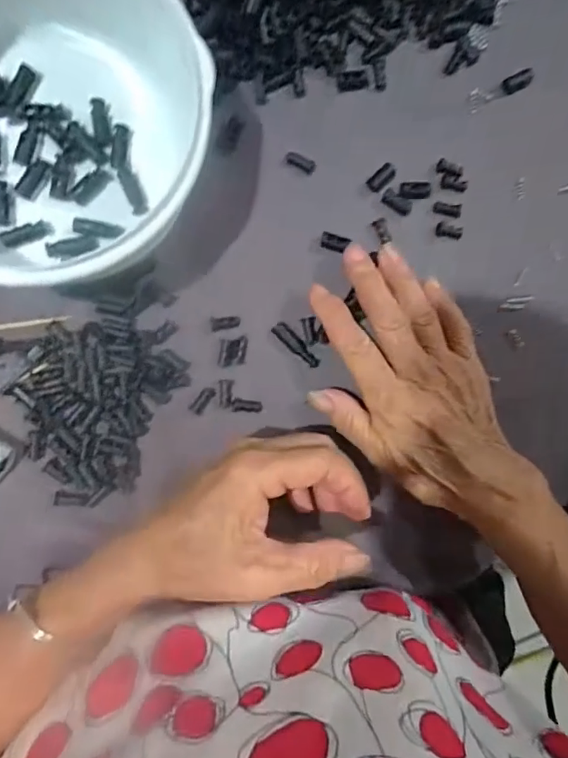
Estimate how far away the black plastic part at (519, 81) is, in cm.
31.5
